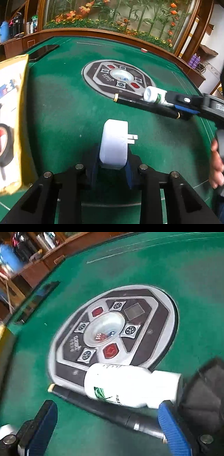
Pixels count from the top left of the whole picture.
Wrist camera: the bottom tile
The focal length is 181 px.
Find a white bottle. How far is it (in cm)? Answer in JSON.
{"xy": [129, 389], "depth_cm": 13.1}
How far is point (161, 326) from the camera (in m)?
0.19
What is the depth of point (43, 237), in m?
1.26
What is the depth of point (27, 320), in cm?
40.9
